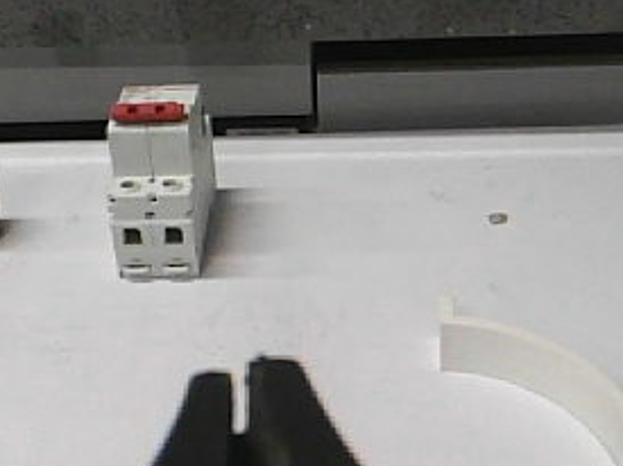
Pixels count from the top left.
The z-distance from the camera to the point at [619, 249] is 49cm.
The picture puts the point at [105, 154] at a depth of 58cm.
Measured from the camera, the point at [551, 130] is 59cm away.
The distance from the point at [105, 154] to the point at [551, 130] is 23cm.
